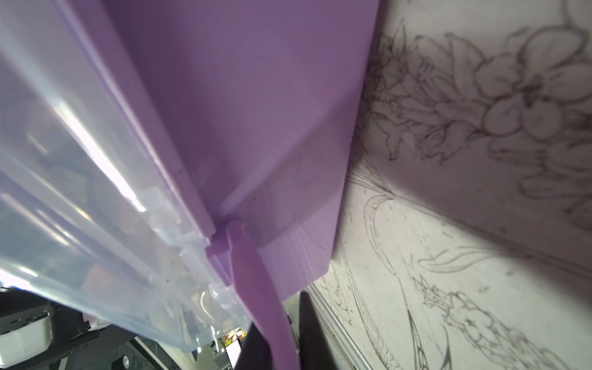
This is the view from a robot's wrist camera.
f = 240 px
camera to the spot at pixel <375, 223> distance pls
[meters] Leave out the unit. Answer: 0.133
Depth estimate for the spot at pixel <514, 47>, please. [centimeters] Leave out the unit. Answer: 5.3
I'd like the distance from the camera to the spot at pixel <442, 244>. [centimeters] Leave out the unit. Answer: 9.7
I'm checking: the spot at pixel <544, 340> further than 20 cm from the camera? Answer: no
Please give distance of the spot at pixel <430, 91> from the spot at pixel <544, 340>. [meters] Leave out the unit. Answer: 0.077
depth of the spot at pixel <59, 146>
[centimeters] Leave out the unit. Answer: 5.0
